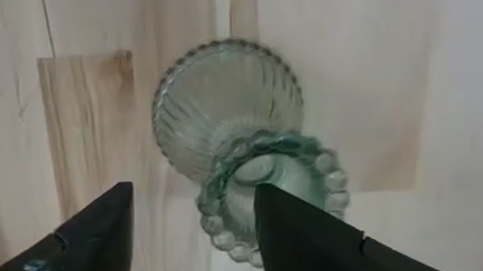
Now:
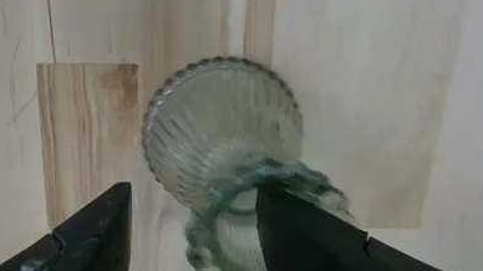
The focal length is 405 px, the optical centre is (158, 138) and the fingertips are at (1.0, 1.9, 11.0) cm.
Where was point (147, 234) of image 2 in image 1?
[155, 211]
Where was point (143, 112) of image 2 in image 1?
[146, 99]
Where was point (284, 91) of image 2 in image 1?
[281, 66]
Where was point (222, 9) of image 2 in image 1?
out of view
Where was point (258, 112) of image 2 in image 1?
[255, 89]
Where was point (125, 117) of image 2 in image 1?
[124, 103]
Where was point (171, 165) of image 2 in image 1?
[180, 147]
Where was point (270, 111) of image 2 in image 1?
[267, 87]
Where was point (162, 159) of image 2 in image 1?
[172, 142]
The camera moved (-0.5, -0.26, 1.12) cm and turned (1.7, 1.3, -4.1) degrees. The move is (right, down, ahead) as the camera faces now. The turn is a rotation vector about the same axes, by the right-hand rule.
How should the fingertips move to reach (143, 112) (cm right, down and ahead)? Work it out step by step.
Match in image 1: (146, 99)
Lens distortion: small
With the camera's turn undone = (146, 99) rotated by (-1.7, -1.3, 4.1) degrees = (139, 110)
Disparity in x = 139 − 143 = -4 px, too small to triangulate
Estimated depth ≈ 18.5 cm
Right of the camera = (x − centre x) × depth / focal length = (143 − 158) × 18.5 / 405 = -0.7 cm
Down from the camera = (y − centre y) × depth / focal length = (112 − 138) × 18.5 / 405 = -1.2 cm
Offset = (right, down, depth) − fingertips = (-0.7, -1.2, 18.5) − (1.0, 1.9, 11.0) = (-1.7, -3.1, 7.5) cm
Between the fingers? no
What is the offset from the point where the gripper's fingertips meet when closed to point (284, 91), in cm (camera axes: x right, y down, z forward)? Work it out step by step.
Match in image 1: (281, 66)
Lens distortion: small
With the camera's turn undone = (281, 66) rotated by (-1.7, -1.3, 4.1) degrees = (275, 87)
Disparity in x = 275 − 284 = -9 px, too small to triangulate
Estimated depth ≈ 17.9 cm
Right of the camera = (x − centre x) × depth / focal length = (284 − 158) × 17.9 / 405 = 5.6 cm
Down from the camera = (y − centre y) × depth / focal length = (91 − 138) × 17.9 / 405 = -2.1 cm
Offset = (right, down, depth) − fingertips = (5.6, -2.1, 17.9) − (1.0, 1.9, 11.0) = (4.6, -4.0, 6.9) cm
Between the fingers? no
